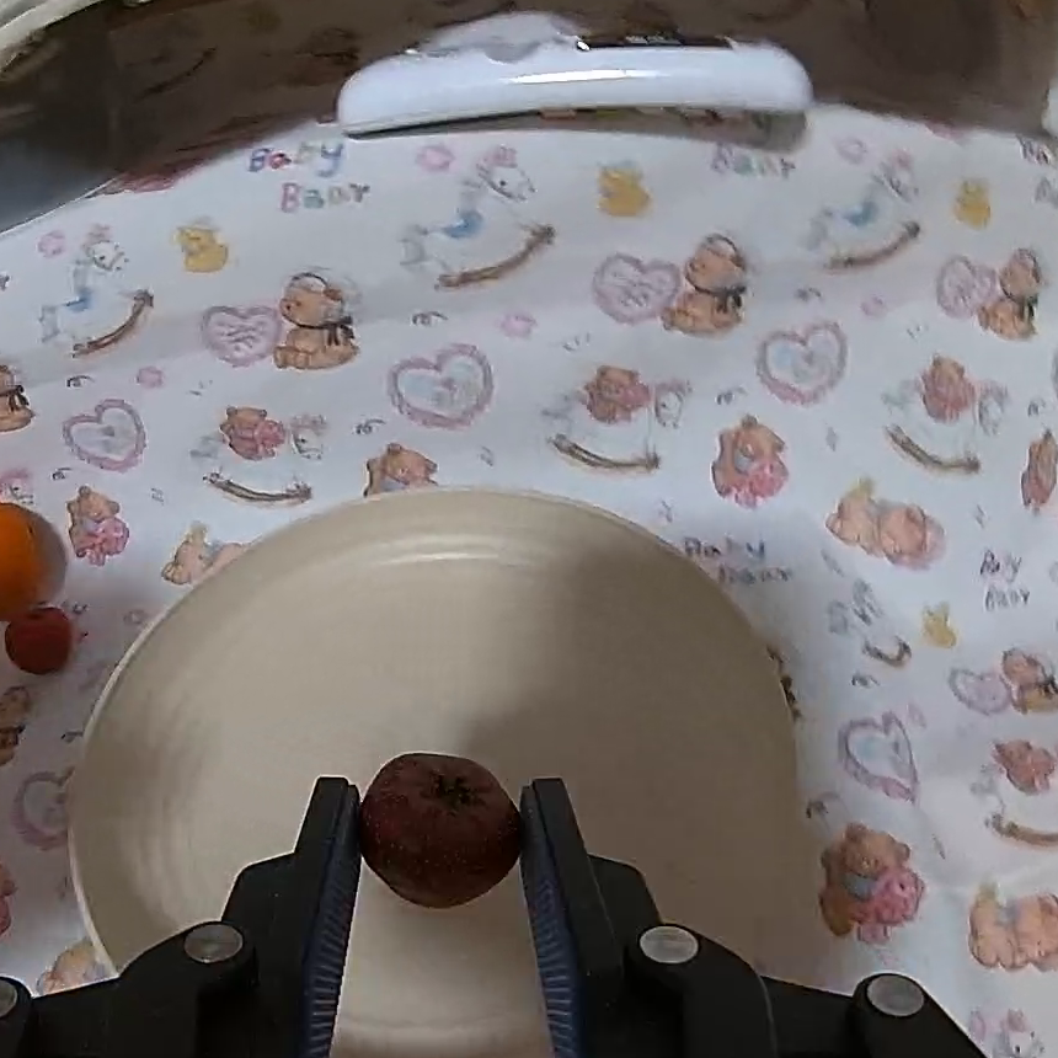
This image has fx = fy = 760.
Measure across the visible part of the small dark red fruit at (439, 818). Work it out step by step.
True span: about 2.6 cm
Opposite edges: (439, 754), (439, 908)
Apparent span = 908 - 754 = 154 px
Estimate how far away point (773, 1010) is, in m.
0.068
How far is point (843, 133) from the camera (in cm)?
17.7
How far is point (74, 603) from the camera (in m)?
0.289
